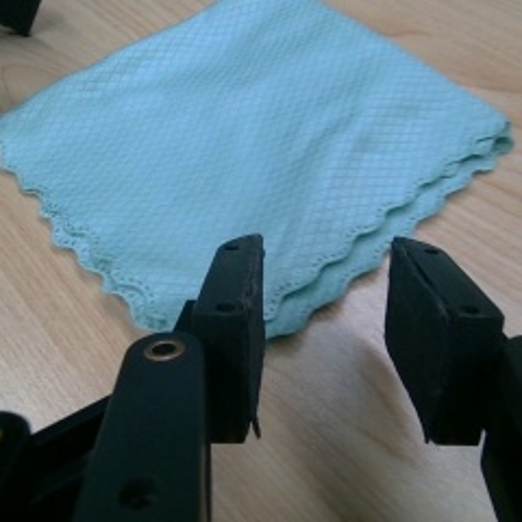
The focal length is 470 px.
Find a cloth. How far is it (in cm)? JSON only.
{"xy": [262, 125], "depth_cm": 15.6}
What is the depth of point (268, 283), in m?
0.125
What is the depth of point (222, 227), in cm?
13.7
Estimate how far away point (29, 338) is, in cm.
12.2
